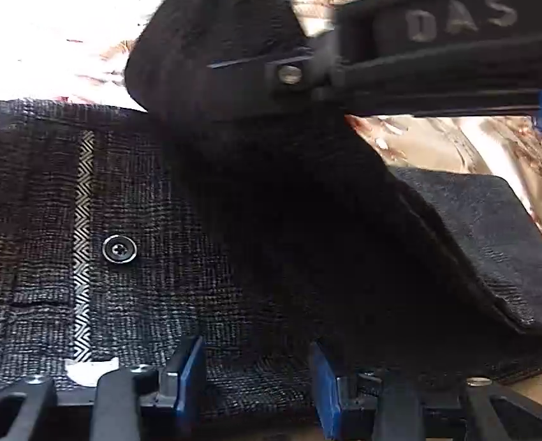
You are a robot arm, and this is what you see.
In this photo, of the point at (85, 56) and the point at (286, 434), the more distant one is the point at (85, 56).
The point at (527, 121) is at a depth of 0.739 meters.
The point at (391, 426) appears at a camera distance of 0.078 meters.
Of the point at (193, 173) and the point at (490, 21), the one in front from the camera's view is the point at (490, 21).
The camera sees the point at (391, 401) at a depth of 0.088 meters.
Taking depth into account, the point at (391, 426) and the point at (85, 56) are 0.371 meters apart.
